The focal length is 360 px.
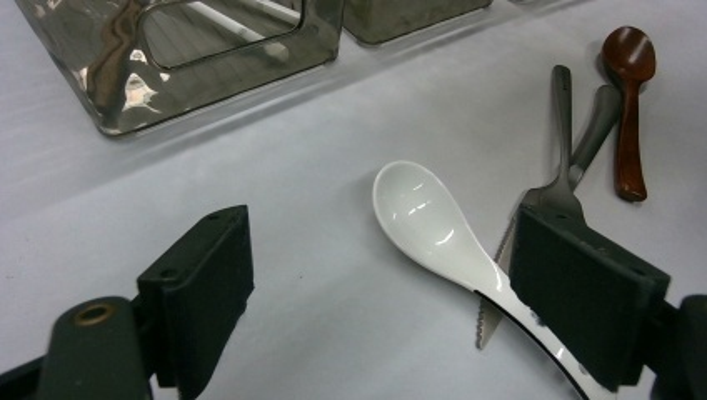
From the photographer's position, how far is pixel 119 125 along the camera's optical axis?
179 millimetres

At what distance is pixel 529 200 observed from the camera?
0.647 ft

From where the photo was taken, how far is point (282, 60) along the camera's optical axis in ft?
0.702

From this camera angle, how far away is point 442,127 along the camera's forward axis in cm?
22.5

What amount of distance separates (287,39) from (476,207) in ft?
0.462

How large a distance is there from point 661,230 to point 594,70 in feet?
0.487

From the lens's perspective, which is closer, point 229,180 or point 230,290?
point 230,290

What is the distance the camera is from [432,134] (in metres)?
0.221

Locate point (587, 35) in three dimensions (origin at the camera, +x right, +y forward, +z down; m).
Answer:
(0.208, 0.318, -0.146)

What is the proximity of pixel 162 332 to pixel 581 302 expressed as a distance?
8.2cm

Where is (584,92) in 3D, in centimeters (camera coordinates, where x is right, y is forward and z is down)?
(17.2, 26.8, -8.1)

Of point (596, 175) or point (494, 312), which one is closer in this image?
point (494, 312)

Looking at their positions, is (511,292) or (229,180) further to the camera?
(229,180)

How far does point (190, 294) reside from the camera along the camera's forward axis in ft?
0.209

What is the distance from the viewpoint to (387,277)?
16.5cm

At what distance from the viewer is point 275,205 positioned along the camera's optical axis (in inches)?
6.97

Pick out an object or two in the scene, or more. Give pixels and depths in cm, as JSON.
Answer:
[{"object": "forks", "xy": [564, 122], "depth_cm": 23.8}, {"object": "white spoon", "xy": [426, 217], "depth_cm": 17.8}]

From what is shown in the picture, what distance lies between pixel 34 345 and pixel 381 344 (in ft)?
0.420
